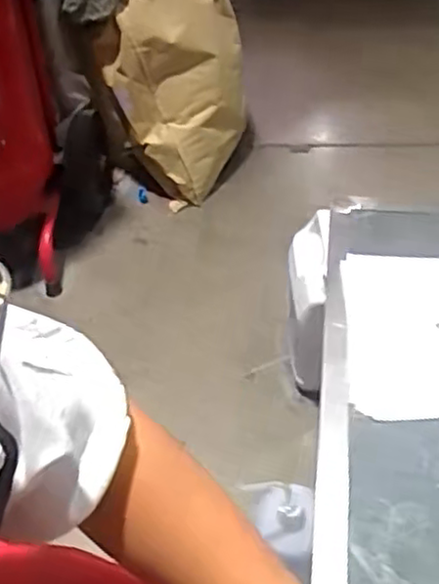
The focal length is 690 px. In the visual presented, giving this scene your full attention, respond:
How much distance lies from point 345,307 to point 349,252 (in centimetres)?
8.1

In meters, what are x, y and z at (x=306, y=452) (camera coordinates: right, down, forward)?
(0.133, 0.242, 1.072)

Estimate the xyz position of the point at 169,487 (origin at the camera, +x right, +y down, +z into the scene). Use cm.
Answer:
(-2.9, 11.6, 42.5)

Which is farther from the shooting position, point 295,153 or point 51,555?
point 295,153

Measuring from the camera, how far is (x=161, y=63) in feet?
4.322

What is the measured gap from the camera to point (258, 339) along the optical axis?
1229 mm

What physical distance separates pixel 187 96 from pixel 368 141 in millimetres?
472

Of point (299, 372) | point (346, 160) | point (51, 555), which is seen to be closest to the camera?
point (51, 555)

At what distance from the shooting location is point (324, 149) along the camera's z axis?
1.577 meters

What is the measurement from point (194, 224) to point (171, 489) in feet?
3.425

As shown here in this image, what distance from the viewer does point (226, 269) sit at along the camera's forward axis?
4.456 feet

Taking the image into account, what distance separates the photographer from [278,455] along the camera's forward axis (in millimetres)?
1077

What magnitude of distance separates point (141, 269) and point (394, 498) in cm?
85.8

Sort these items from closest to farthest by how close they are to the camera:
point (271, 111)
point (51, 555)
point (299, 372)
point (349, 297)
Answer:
point (51, 555)
point (349, 297)
point (299, 372)
point (271, 111)

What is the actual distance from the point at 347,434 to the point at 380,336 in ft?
0.353

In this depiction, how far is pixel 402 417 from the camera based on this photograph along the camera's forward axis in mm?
618

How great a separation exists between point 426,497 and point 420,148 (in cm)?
115.1

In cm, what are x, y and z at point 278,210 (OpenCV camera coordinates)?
(12.6, -17.6, 146.1)

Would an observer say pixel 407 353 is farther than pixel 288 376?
No

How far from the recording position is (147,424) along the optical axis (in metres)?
0.430

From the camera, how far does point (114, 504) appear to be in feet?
1.411

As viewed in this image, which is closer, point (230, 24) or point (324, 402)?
point (324, 402)

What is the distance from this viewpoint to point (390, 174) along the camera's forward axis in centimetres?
157.6
